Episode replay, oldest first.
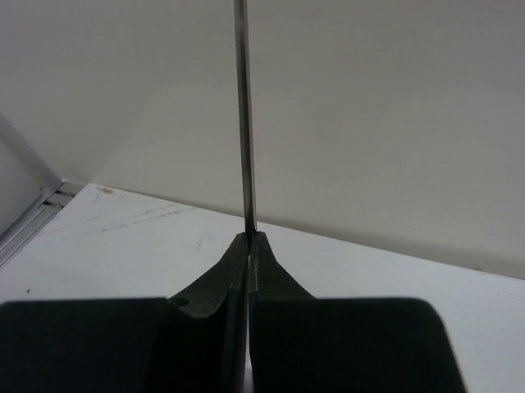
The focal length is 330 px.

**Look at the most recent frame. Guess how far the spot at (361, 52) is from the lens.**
Estimated at 24.9 centimetres.

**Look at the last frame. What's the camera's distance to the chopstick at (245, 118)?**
Around 34.5 centimetres.

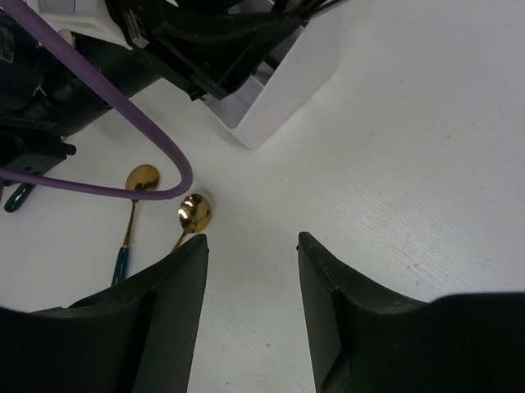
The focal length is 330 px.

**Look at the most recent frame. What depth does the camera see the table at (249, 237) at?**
It's about 36.2 centimetres away.

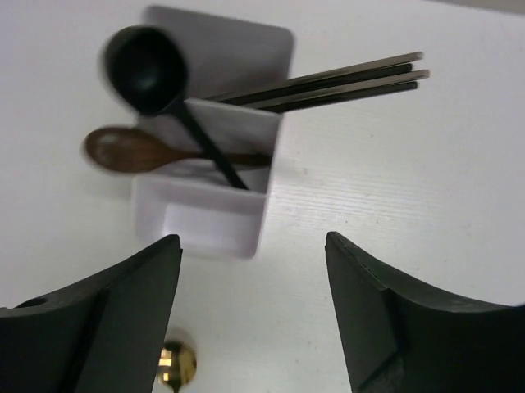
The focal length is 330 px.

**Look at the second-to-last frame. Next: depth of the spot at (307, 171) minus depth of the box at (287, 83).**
by 6.6 centimetres

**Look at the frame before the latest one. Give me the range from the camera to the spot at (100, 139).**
Depth: 40.5 centimetres.

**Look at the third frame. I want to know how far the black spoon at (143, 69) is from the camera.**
Approximately 18.4 centimetres.

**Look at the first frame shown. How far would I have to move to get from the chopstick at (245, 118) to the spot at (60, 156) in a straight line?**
Best guess: 41.4 centimetres.

